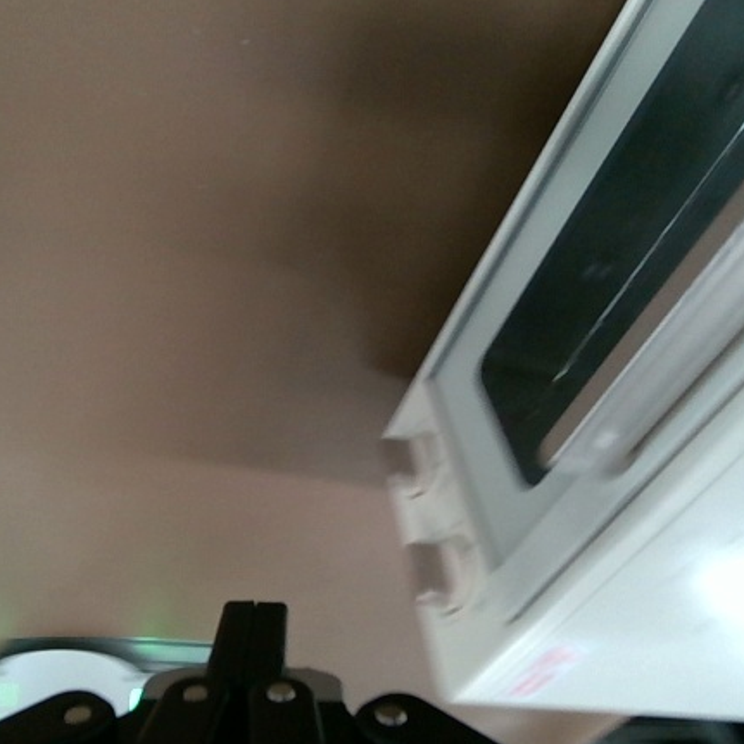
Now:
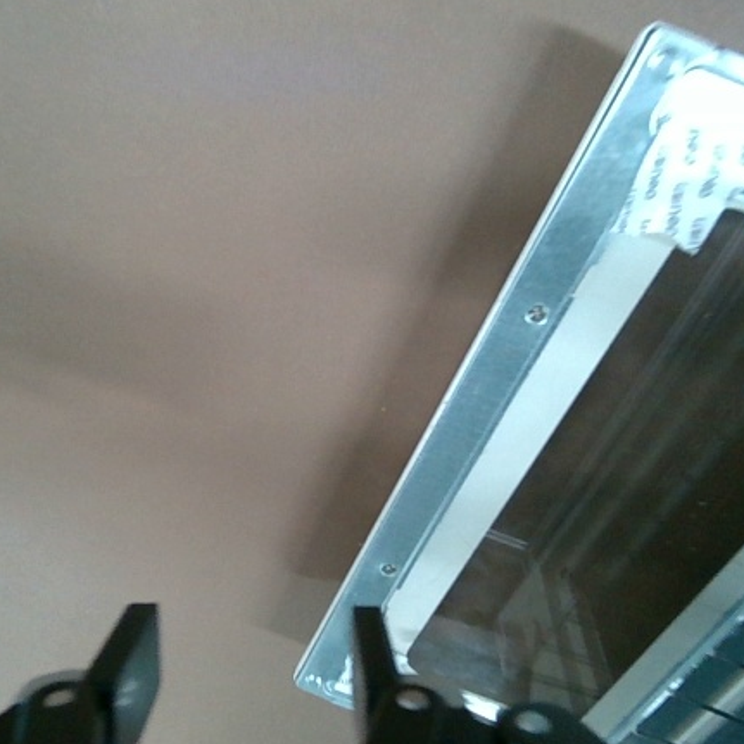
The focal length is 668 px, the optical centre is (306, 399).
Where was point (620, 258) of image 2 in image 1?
out of view
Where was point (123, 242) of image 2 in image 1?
out of view
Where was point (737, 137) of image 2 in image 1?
out of view
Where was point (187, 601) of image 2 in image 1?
[52, 275]
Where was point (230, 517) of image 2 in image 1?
[73, 173]
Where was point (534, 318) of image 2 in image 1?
out of view
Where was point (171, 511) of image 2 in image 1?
[15, 175]
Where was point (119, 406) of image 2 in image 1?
out of view
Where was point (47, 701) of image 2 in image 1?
on the gripper
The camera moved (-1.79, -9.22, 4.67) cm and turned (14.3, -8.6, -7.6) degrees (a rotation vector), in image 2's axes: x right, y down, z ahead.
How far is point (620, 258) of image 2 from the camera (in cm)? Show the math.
In image 1: out of view, so can't triangulate
Estimated depth ~ 21.0 cm
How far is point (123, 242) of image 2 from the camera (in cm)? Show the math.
In image 1: out of view, so can't triangulate
Estimated depth ~ 25.6 cm
